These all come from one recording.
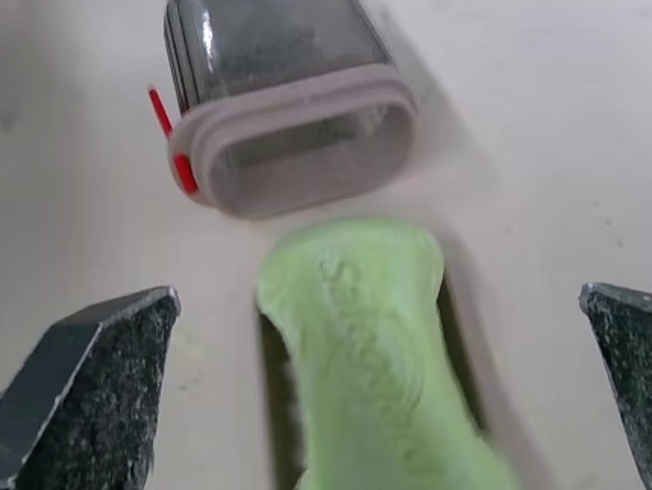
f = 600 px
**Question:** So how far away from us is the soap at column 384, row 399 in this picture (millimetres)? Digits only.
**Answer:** 133

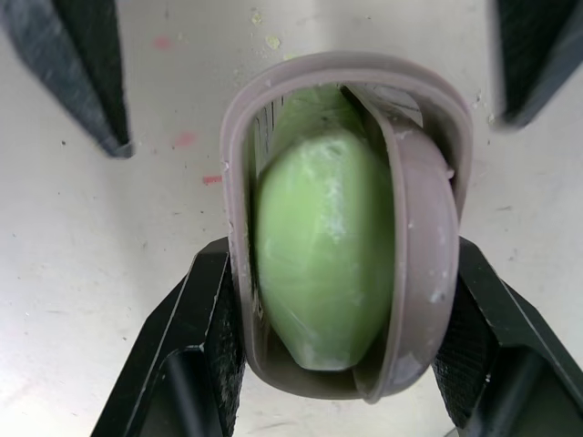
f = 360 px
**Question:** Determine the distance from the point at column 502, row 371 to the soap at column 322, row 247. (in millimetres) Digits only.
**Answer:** 36

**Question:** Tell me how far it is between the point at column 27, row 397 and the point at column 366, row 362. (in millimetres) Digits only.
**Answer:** 168

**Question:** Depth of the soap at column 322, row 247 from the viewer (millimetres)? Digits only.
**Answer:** 56

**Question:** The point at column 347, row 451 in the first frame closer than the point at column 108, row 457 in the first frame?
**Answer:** No

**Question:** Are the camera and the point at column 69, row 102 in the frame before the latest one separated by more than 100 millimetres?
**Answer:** Yes

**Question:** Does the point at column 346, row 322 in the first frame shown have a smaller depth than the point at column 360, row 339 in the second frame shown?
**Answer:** No

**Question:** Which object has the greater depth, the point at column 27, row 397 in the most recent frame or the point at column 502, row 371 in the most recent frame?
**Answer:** point at column 27, row 397 in the most recent frame

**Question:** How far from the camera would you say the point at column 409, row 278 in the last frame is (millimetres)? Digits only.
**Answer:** 54

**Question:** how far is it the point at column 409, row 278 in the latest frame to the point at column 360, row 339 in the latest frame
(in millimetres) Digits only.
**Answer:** 15

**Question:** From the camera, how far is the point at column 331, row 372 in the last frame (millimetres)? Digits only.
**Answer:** 70

